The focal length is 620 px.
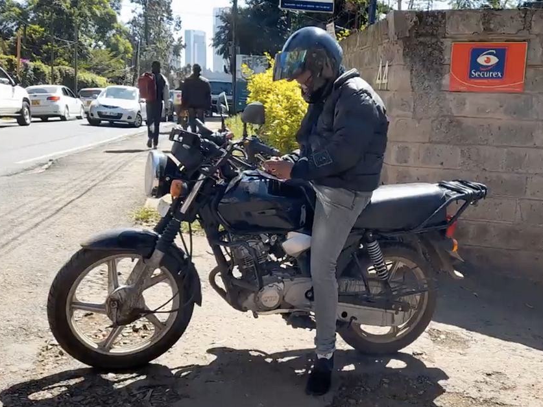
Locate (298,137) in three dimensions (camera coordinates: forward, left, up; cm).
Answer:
(340, -15, 36)

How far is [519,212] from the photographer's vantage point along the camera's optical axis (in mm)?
5344

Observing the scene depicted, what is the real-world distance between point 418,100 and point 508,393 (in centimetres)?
286

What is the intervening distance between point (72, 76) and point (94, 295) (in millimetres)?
49992

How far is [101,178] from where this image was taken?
30.4 feet

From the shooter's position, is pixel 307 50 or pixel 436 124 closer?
pixel 307 50

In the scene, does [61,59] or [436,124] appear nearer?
[436,124]

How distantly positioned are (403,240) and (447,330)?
37.4 inches

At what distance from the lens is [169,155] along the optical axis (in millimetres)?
3450

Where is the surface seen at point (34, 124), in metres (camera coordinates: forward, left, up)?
(21.32, 8.07, 2.71)

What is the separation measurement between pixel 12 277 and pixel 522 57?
14.8 feet

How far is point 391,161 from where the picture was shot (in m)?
5.66

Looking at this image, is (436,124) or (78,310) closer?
(78,310)

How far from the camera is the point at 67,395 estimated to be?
10.4 feet

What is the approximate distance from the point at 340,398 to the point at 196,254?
266 centimetres

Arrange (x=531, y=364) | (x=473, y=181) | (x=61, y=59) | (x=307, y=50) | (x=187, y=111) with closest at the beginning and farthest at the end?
1. (x=307, y=50)
2. (x=531, y=364)
3. (x=473, y=181)
4. (x=187, y=111)
5. (x=61, y=59)

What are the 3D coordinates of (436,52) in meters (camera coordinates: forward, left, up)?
(5.39, -1.44, 1.32)

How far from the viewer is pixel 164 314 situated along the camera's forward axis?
3.62 m

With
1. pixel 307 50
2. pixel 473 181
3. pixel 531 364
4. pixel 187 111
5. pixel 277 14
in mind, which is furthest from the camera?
pixel 277 14

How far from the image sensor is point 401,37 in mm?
5468

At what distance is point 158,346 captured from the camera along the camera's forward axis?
3479 millimetres

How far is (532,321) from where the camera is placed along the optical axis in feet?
15.0

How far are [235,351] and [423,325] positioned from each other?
1177mm
